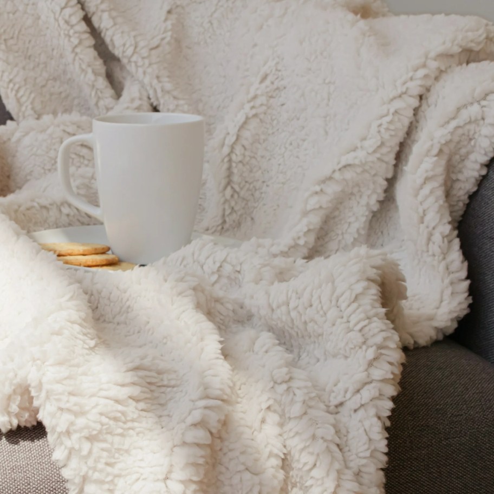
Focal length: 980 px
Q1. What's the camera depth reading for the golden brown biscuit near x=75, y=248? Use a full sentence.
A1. The camera sees the golden brown biscuit near x=75, y=248 at a depth of 72.3 cm.

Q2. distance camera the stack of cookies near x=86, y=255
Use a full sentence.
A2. The z-distance from the camera to the stack of cookies near x=86, y=255 is 72.7 cm.

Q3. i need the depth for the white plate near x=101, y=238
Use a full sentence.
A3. The camera sees the white plate near x=101, y=238 at a depth of 79.1 cm.

